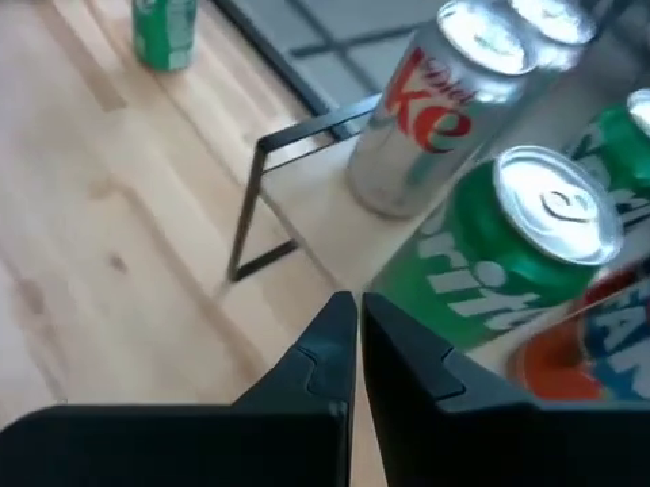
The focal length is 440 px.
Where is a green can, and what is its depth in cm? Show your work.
Pixel: (500, 257)
Opposite edges: (446, 202), (560, 302)
Span in pixels = √((560 - 446)² + (302 - 202)²) = 152 px
True span ≈ 5.7 cm
Depth = focal length × true span / span in pixels = 440 × 5.7 / 152 = 16.5 cm
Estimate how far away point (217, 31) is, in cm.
56.3
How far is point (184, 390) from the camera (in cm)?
34.0
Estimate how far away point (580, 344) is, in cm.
21.5
